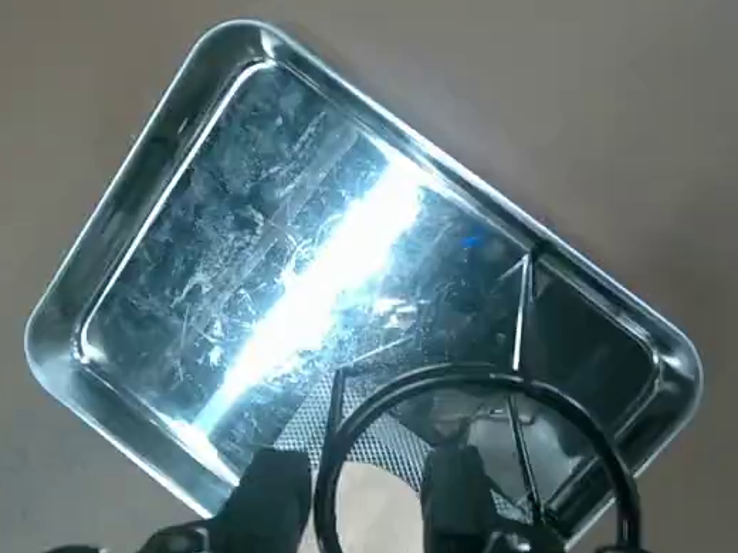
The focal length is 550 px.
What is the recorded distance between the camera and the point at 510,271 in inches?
9.71

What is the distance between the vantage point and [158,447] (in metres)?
0.280

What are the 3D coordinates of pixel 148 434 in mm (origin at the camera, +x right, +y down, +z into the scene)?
(-112, 81, 283)

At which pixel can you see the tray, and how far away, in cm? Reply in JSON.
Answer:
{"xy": [131, 251], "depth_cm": 28.4}

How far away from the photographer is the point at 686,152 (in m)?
0.229

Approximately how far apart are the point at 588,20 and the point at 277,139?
0.148 metres

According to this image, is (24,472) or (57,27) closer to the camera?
(57,27)

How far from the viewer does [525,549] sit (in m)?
0.094

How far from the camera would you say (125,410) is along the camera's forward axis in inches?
11.31

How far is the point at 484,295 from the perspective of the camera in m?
0.250

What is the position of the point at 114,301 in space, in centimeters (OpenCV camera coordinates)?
(-13.0, 1.3, 28.8)

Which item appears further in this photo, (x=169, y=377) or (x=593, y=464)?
(x=169, y=377)

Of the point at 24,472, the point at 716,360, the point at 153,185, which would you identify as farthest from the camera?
the point at 24,472

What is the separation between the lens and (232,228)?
0.273 metres

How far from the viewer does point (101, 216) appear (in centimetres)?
26.8

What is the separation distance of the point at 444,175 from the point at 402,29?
68 mm

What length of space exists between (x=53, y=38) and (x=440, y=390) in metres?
0.257

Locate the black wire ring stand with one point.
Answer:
(372, 409)
